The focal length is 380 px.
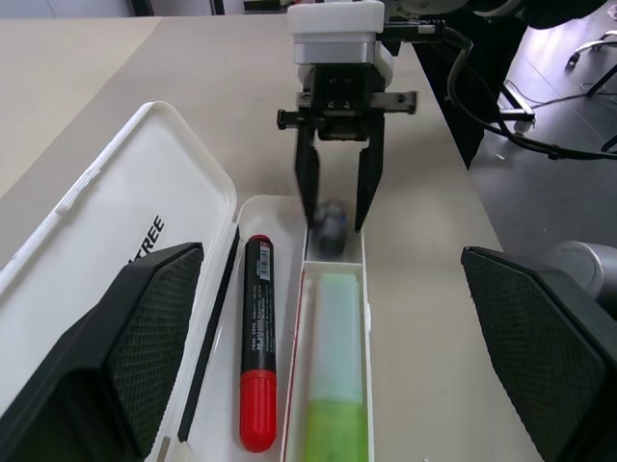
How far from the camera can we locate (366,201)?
25.2 centimetres

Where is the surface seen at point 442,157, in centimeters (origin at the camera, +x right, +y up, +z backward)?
(12.0, 6.8, -34.0)

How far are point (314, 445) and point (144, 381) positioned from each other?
0.403ft

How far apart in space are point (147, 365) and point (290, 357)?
14.5 cm

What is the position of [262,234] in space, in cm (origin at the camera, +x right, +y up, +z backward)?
(-3.1, -0.1, -26.5)

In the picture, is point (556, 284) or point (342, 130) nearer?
point (556, 284)

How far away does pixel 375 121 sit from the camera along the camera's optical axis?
0.24 meters

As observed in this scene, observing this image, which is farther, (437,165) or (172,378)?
(437,165)

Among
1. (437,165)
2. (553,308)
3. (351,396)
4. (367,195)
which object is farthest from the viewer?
(437,165)

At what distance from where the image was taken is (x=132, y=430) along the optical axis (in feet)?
0.21

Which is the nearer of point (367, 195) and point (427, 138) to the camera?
point (367, 195)

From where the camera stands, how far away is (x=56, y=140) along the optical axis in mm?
395

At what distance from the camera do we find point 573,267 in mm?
404

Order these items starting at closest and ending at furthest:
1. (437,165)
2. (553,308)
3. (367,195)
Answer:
(553,308) < (367,195) < (437,165)

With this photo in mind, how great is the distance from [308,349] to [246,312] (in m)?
0.04

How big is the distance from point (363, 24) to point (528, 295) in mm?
173

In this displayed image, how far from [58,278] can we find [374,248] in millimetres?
182

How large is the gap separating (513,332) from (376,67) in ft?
0.62

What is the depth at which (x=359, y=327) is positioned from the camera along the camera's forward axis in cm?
20.9

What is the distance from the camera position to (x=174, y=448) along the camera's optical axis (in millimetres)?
165

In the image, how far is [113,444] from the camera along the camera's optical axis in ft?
0.21

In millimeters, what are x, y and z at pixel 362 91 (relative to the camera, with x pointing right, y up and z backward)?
(33, 84, -225)

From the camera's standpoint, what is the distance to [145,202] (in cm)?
18.6
